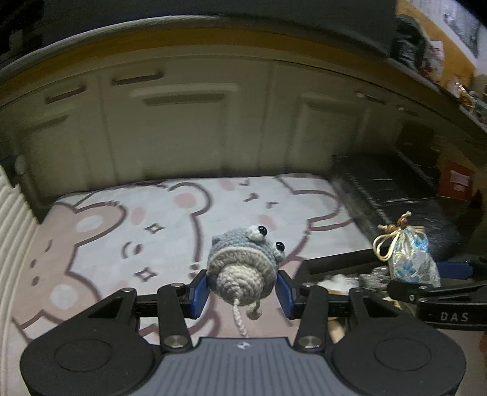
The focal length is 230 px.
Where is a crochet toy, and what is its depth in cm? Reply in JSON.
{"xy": [242, 268], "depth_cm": 12.5}
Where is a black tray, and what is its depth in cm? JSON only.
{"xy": [332, 263], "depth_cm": 32.9}
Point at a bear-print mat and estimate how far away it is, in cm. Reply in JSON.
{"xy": [170, 231], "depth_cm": 39.3}
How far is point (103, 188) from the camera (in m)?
0.47
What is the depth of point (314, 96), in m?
0.42
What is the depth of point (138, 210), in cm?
42.2
